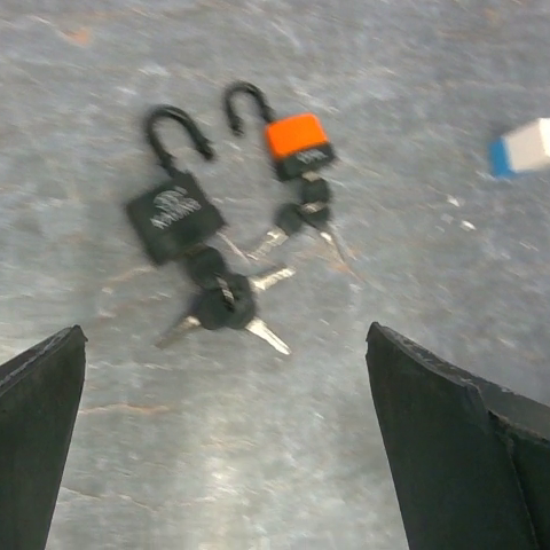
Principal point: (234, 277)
Prompt: Please provide the x, y, z coordinates, in m, of the eraser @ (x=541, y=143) in a frame centered at the closed fingertips of the gripper and aligned with the camera (x right, y up, z forward).
Response: (0.253, 0.127, 0.253)

